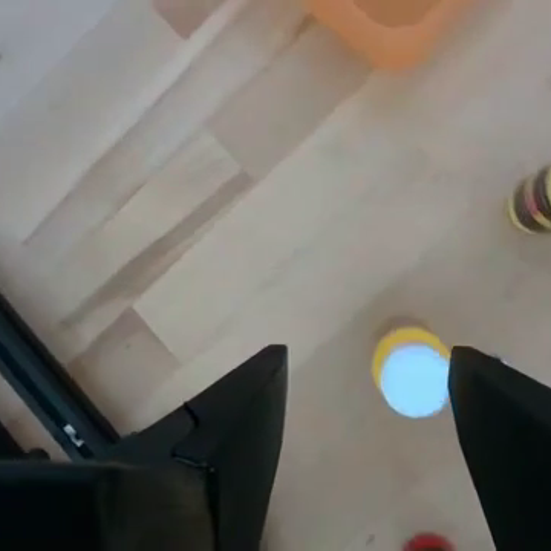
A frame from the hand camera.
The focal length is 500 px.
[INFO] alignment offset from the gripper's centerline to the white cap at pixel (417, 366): 3 centimeters right, then 4 centimeters down
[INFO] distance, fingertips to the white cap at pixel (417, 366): 8 centimeters
